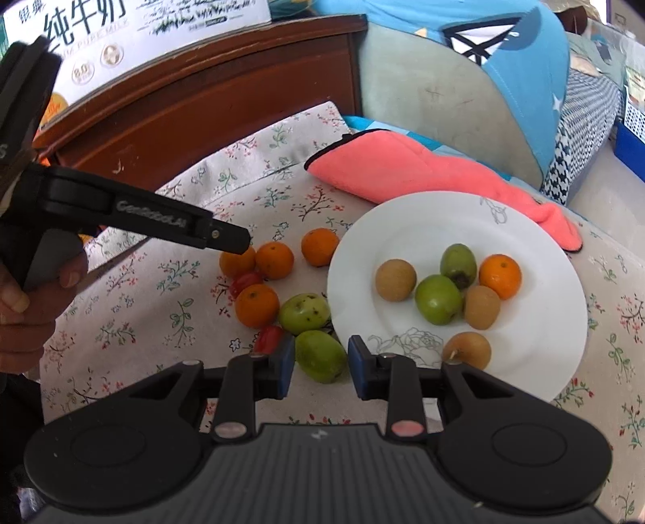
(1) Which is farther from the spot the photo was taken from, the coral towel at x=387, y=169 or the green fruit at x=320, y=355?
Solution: The coral towel is the more distant one.
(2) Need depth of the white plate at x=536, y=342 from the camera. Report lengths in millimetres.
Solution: Roughly 166 mm.
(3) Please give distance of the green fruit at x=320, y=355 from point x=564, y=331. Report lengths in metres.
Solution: That's roughly 0.176 m.
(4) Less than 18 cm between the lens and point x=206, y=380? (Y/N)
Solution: Y
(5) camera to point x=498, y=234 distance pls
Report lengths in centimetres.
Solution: It's roughly 22.7 cm from the lens.
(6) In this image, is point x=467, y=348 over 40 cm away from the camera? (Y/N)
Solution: N
